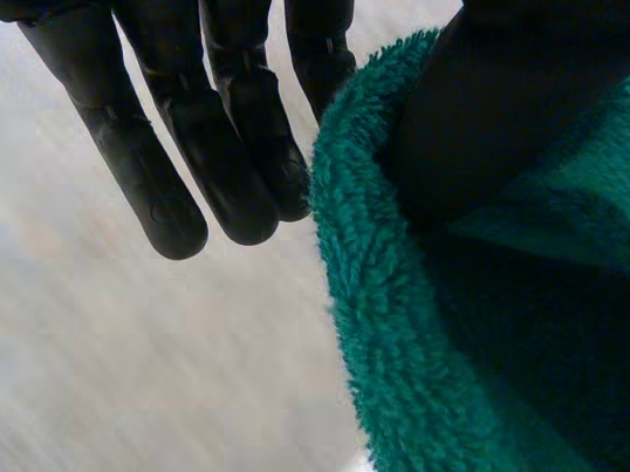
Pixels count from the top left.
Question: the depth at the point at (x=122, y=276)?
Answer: 51.4 centimetres

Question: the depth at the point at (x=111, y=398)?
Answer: 49.8 centimetres

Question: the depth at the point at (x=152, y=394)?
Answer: 50.7 centimetres

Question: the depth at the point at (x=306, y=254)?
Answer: 56.1 centimetres

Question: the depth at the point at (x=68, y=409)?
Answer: 48.7 centimetres

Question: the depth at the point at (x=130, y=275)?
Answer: 51.6 centimetres

